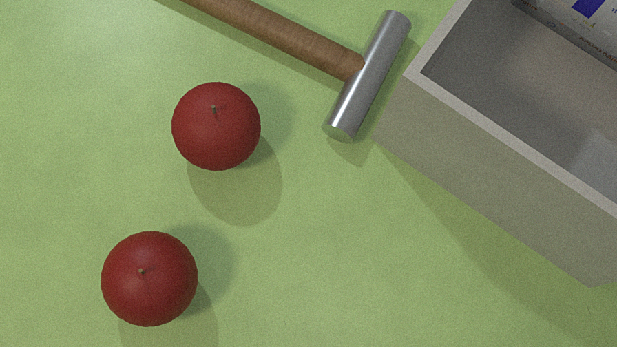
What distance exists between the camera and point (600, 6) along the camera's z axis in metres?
0.445

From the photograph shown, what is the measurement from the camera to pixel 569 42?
0.564 metres

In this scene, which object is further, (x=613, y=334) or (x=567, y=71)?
(x=567, y=71)

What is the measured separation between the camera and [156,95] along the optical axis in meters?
0.527

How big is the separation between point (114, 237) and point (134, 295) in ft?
0.258

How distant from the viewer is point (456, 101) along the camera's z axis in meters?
0.413

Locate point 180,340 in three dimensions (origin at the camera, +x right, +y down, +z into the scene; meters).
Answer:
(-0.090, 0.118, 0.478)

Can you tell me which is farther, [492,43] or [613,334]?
[492,43]

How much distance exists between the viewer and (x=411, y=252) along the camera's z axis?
50.8cm

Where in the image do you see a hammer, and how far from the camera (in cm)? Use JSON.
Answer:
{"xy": [323, 55], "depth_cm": 52.1}

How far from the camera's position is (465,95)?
543 mm

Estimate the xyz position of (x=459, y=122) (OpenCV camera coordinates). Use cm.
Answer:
(9.4, -3.2, 42.1)

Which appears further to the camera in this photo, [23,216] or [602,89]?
[602,89]

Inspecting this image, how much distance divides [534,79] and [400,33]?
119 mm

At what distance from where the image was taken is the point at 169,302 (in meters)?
0.436

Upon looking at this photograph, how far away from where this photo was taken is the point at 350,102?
0.509 meters

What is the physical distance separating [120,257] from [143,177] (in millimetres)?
89

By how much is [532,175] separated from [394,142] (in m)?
0.119
